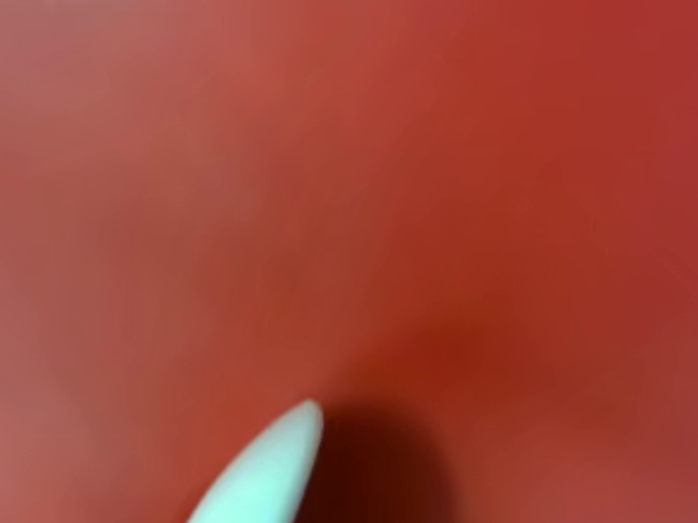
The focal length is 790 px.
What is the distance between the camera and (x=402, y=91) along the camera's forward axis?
0.08 meters

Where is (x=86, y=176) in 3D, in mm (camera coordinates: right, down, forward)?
(-30, -10, 86)

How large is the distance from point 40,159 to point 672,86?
64 mm

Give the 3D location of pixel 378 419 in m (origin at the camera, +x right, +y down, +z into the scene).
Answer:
(0.003, 0.017, 0.087)

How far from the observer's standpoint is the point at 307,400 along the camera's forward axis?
0.283 ft

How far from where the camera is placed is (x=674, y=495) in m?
0.08

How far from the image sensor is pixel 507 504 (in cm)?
8.6

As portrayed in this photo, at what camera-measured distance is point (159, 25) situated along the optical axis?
82mm

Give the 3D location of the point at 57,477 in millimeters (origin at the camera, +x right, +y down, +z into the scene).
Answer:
(-37, 28, 94)

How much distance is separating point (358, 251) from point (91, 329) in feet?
0.11

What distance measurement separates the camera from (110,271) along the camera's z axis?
3.47 inches

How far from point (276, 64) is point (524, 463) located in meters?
0.05

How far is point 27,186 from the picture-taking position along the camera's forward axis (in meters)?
0.09

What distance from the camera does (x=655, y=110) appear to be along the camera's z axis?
0.255ft

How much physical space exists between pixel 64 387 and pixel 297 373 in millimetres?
29

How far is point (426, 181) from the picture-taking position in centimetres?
8.1

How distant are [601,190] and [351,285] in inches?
0.98
